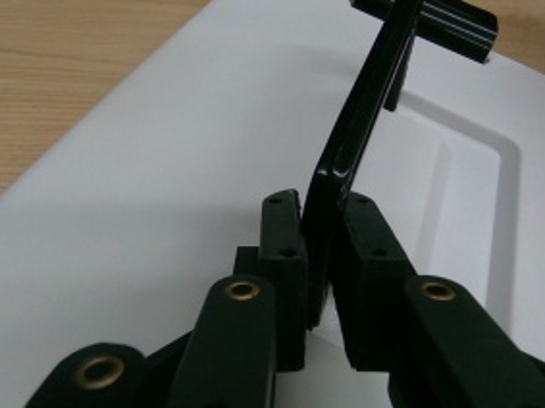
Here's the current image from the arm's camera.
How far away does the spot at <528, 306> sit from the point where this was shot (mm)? The camera is 124 mm from the spot at <528, 306>.
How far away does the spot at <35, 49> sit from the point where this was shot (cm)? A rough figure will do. The depth is 18 cm.
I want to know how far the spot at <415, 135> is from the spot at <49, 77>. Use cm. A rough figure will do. Approximately 15 cm.
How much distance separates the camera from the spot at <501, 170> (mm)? Its depth is about 160 mm.
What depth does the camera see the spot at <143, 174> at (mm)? About 127 mm.
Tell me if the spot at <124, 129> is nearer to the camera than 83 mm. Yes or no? No
